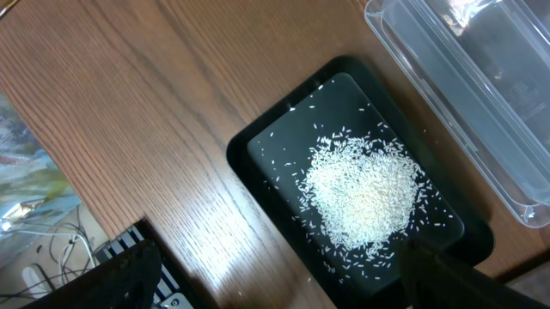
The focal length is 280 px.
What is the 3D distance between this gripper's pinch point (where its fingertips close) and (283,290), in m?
0.309

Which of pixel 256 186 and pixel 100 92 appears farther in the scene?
pixel 100 92

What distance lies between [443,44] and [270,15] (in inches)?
8.27

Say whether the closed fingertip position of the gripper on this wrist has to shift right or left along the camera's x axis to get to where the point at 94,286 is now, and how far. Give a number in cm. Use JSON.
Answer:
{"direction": "left", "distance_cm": 4.6}

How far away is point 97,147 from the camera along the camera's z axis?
1.281 ft

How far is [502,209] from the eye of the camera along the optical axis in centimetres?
32.8

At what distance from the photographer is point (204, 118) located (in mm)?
368

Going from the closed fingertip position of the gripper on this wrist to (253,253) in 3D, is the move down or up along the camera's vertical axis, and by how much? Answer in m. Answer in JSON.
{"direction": "down", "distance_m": 0.097}

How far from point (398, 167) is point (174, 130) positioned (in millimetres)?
291

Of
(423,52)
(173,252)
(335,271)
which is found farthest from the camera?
(173,252)

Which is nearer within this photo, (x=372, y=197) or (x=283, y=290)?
(x=372, y=197)

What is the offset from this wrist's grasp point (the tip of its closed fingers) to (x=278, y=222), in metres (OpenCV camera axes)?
(0.002, 0.052, 0.257)

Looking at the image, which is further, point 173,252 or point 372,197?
point 173,252

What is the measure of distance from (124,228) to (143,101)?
181 millimetres

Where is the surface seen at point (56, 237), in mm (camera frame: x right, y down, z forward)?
(-999, 374, 1250)

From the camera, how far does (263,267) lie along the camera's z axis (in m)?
0.370

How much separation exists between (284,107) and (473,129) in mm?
226

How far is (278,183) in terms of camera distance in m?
0.358

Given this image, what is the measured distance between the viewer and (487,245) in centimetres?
31.4

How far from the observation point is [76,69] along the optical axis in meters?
0.388

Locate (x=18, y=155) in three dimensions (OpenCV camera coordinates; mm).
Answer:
(-539, 2, 576)

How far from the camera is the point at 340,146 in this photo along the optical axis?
345 millimetres

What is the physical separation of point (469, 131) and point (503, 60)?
0.087 meters

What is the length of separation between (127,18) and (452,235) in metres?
0.504

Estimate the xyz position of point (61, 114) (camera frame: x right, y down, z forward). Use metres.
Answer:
(-0.308, -0.058, 0.395)

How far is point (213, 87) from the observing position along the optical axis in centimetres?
36.4

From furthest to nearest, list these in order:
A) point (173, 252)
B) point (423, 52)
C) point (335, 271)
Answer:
point (173, 252) > point (335, 271) > point (423, 52)
